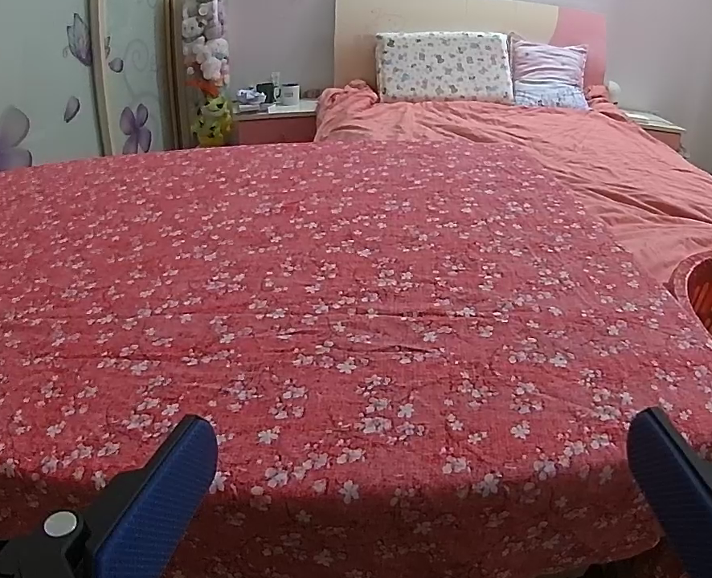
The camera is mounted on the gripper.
In this picture, how far from the camera is pixel [23, 325]? Reply in plain English.
Along the camera's viewing axis, pixel [23, 325] is 0.33 m out.
In this picture, how far from the camera is pixel [400, 487]? Reply in plain English.
Along the camera's viewing axis, pixel [400, 487] is 0.22 m out.
In this picture, how far from the camera is pixel [223, 44]? Reply in plain English.
Along the camera's viewing axis, pixel [223, 44] is 2.21 m out.
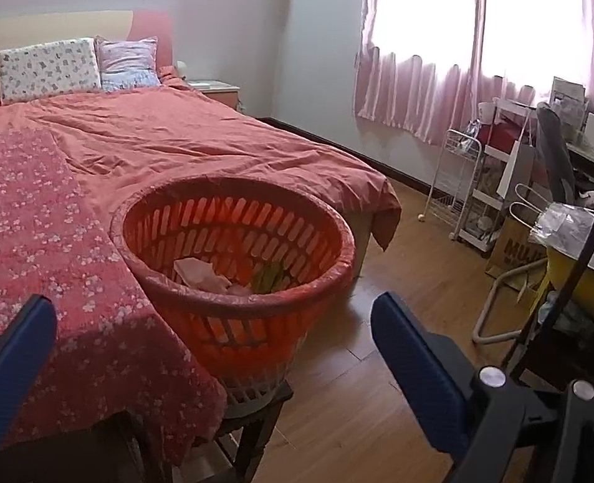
In this picture, how far from the camera is pixel [138, 31]? Reply in plain English.
Along the camera's viewing axis, pixel [138, 31] is 2.21 m out.
In this picture, how far from the camera is pixel [459, 3]? Reply in plain English.
Along the camera's viewing axis, pixel [459, 3] is 1.91 m out.
In this picture, how far from the camera is pixel [130, 7]? Reply in plain English.
Along the camera's viewing axis, pixel [130, 7] is 2.16 m out.
